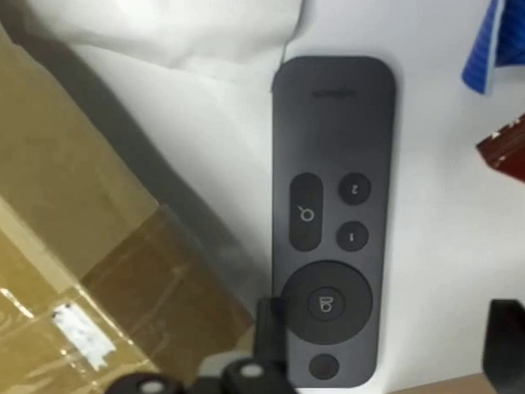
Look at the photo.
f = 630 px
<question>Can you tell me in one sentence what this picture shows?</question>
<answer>A dark grey remote control lies on a white surface beside a brown taped package, with bits of blue and dark red items at the right edge.</answer>
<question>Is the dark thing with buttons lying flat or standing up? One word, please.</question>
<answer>Flat</answer>
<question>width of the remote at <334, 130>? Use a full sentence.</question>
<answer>The physical width of the remote at <334, 130> comes out to 1.8 inches.</answer>
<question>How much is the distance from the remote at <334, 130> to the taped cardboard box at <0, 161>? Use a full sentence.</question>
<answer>The estimated distance from the taped cardboard box at <0, 161> to the remote at <334, 130> is 4.7 inches.</answer>
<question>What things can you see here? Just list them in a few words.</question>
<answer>Remote, brown taped package, blue item, dark red item, gripper parts</answer>
